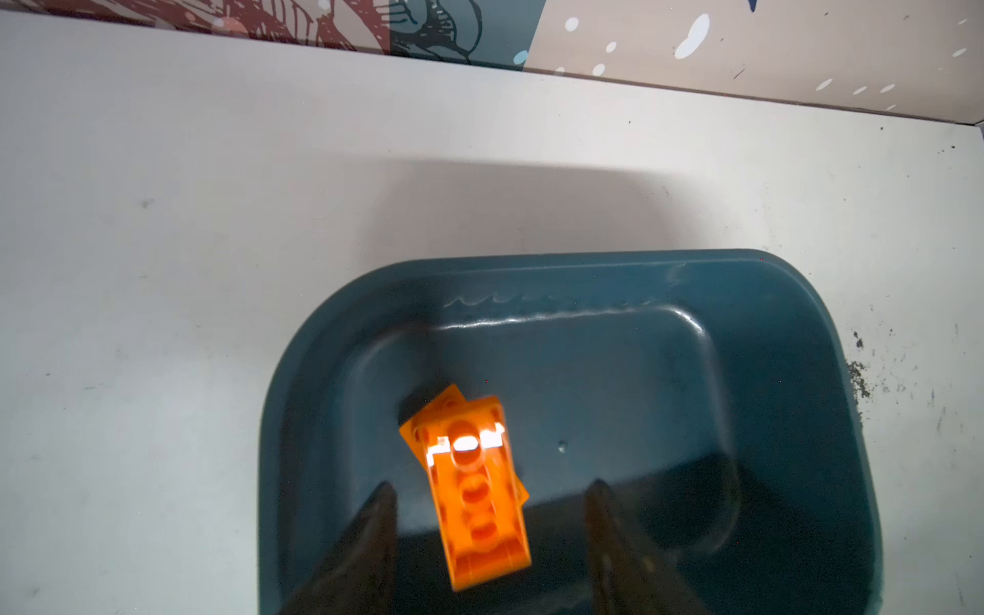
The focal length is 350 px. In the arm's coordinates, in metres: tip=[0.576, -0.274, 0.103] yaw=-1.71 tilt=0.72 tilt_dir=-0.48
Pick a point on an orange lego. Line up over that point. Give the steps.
Orange lego: at (456, 436)
Going straight down, the gripper lands at: (450, 458)
Error right in the image ~ 0.003 m
Error up in the image ~ 0.008 m
Image right, in the arm's axes = (cos(yaw), sin(yaw)) = (cos(-1.71), sin(-1.71)) = (-0.139, -0.990)
Image up, in the arm's axes = (-sin(yaw), cos(yaw)) = (0.990, -0.139)
Move = error right * image right + error up * image up = 0.003 * (-0.139, -0.990) + 0.008 * (0.990, -0.139) = (0.008, -0.004) m
New position = tip + move = (0.576, -0.274) + (0.008, -0.004) = (0.584, -0.278) m
Length of the move = sqrt(0.008**2 + (-0.004)**2) = 0.009 m
Lined up before moving (within 0.02 m)? 0.009 < 0.02, so yes
